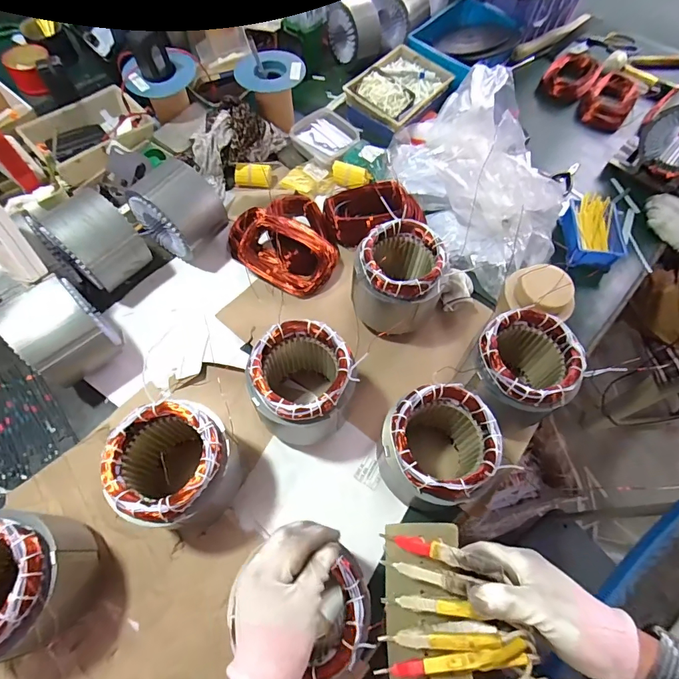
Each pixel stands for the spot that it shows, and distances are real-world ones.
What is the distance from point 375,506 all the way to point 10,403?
64.3 cm

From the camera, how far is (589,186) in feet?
3.402

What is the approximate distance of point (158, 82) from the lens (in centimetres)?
89.3

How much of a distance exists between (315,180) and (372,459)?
632 mm

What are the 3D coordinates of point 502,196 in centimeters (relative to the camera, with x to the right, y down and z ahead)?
(30.4, -26.7, 75.5)

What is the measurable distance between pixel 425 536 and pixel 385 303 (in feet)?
1.228

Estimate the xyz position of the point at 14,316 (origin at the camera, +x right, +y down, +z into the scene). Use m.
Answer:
(-0.517, -0.037, 0.643)

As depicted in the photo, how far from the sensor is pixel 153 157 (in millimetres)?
910

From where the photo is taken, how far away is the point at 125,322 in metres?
0.764

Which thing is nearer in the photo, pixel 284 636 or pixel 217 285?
pixel 284 636

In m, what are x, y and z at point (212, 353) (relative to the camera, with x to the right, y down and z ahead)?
(-0.230, 0.026, 0.729)

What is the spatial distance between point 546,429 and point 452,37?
119.0 centimetres

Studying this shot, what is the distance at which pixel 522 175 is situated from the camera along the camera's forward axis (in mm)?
729

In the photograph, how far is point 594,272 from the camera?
858 mm

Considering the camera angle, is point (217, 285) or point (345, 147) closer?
point (217, 285)

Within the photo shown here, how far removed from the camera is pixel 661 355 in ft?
3.785

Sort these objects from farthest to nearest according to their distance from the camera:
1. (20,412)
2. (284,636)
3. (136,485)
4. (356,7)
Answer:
1. (356,7)
2. (20,412)
3. (136,485)
4. (284,636)

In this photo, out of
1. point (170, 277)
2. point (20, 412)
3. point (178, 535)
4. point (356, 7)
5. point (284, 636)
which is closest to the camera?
point (284, 636)

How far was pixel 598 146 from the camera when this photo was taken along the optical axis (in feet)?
3.633

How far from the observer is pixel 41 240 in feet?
2.233

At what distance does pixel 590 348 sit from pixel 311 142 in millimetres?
744

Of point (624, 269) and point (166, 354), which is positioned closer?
point (166, 354)

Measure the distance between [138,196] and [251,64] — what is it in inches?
17.01
